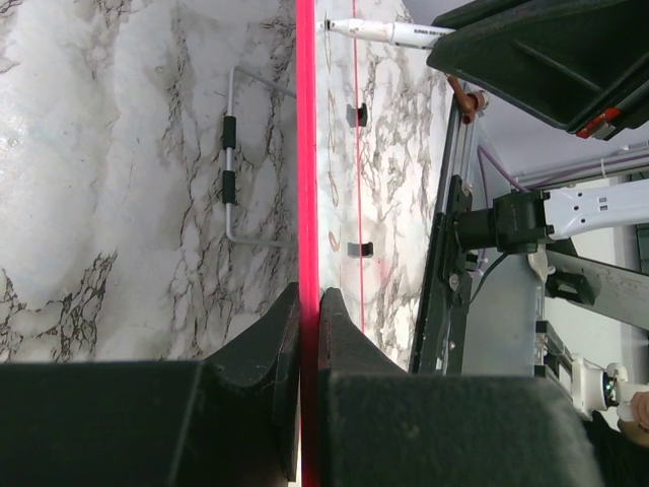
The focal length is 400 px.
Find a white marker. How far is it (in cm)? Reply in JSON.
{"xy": [413, 36], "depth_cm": 17.9}
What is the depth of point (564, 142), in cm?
82.4
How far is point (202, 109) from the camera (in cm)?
31.5
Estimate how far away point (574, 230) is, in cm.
50.3
